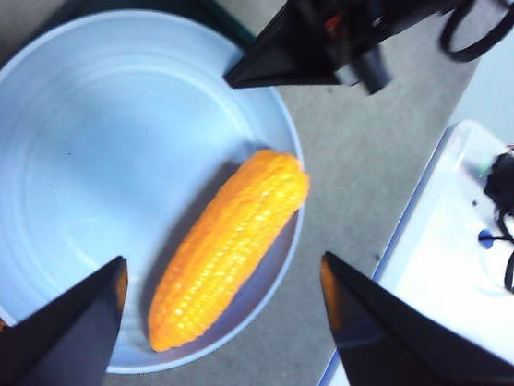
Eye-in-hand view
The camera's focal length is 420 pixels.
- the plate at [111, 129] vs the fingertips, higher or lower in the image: higher
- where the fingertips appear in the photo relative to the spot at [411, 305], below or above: above
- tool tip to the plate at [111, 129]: 20 cm
